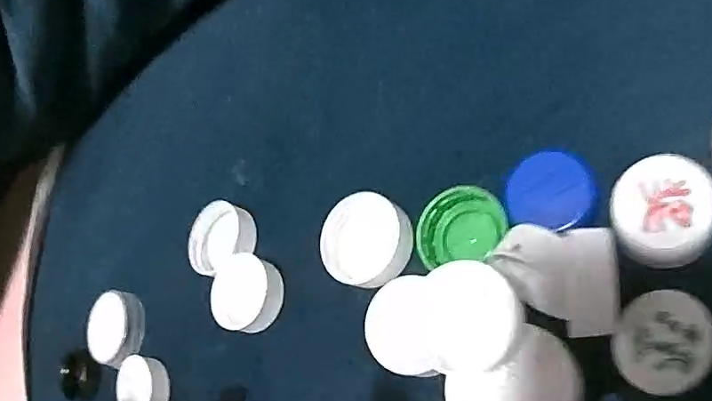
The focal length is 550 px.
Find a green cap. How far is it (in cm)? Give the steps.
Position in the image: (461, 228)
Edge pixels: (415, 233), (507, 216)
Apparent size = √((507 - 415)² + (233 - 216)²) = 94 px
Real size ≈ 2.9 cm
Depth = focal length × real size / apparent size = 550 × 2.9 / 94 = 17.0 cm
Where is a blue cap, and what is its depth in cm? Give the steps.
Position in the image: (552, 190)
Edge pixels: (506, 181), (597, 198)
Apparent size = √((597 - 506)² + (198 - 181)²) = 93 px
Real size ≈ 2.7 cm
Depth = focal length × real size / apparent size = 550 × 2.7 / 93 = 16.0 cm
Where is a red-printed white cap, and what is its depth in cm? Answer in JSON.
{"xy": [666, 212], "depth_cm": 13.6}
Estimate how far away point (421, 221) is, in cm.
16.9
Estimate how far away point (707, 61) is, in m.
0.143
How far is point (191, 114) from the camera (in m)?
0.238
